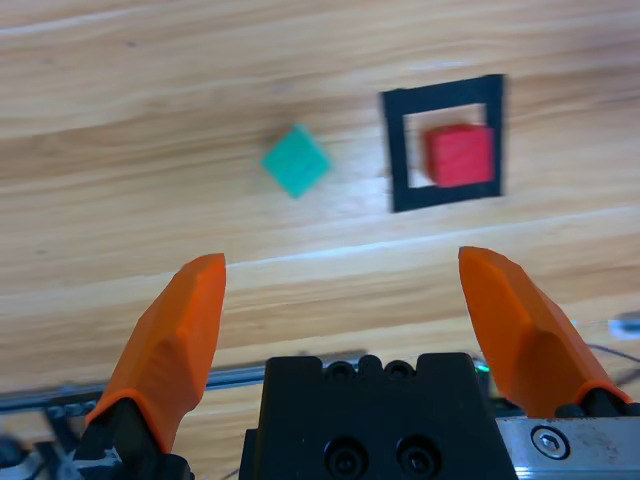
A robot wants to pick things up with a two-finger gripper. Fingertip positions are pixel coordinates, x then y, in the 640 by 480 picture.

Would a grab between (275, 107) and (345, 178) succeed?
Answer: Yes

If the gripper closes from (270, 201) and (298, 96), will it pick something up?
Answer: Yes

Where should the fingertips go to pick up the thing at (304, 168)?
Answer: [[269, 182], [326, 132]]

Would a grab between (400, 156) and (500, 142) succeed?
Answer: Yes

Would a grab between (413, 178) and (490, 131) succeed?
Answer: Yes

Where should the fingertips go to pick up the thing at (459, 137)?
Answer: [[430, 201], [472, 99]]

